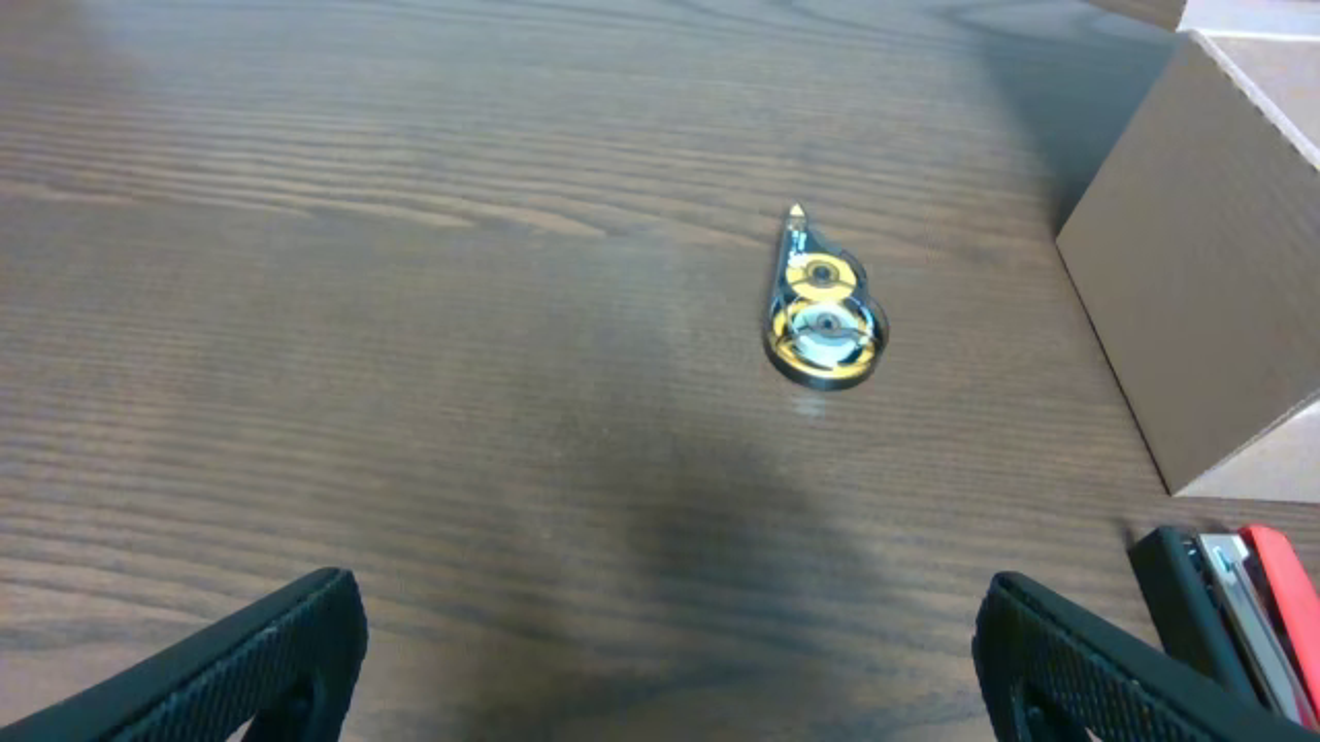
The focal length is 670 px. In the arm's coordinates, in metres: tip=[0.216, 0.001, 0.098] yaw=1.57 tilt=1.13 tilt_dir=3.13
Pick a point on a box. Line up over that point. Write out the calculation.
Box: pixel (1189, 238)
Spot straight below the gripper: below the picture
Offset right in the picture ≈ 0.180 m
Offset up in the picture ≈ 0.144 m
Picture right, in the arm's axes = (cos(yaw), sin(yaw)) = (cos(1.57), sin(1.57)) = (0.001, 1.000)
Picture up, in the arm's axes = (-sin(yaw), cos(yaw)) = (-1.000, 0.001)
Move = offset right × picture right + offset up × picture up = 0.180 × (0.001, 1.000) + 0.144 × (-1.000, 0.001) = (-0.144, 0.180) m
Goal = tip + move = (0.216, 0.001) + (-0.144, 0.180) = (0.072, 0.181) m
Distance to move = √((-0.144)² + 0.180²) = 0.231 m
Already lined up (within 0.02 m)? 0.231 ≥ 0.02, so no
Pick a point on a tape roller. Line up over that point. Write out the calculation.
Tape roller: pixel (828, 326)
Spot straight below the gripper: below the picture
Offset right in the picture ≈ 0.066 m
Offset up in the picture ≈ 0.142 m
Picture right, in the arm's axes = (cos(yaw), sin(yaw)) = (cos(1.57), sin(1.57)) = (0.001, 1.000)
Picture up, in the arm's axes = (-sin(yaw), cos(yaw)) = (-1.000, 0.001)
Move = offset right × picture right + offset up × picture up = 0.066 × (0.001, 1.000) + 0.142 × (-1.000, 0.001) = (-0.142, 0.066) m
Goal = tip + move = (0.216, 0.001) + (-0.142, 0.066) = (0.074, 0.067) m
Distance to move = √((-0.142)² + 0.066²) = 0.157 m
Already lined up (within 0.02 m)? 0.157 ≥ 0.02, so no
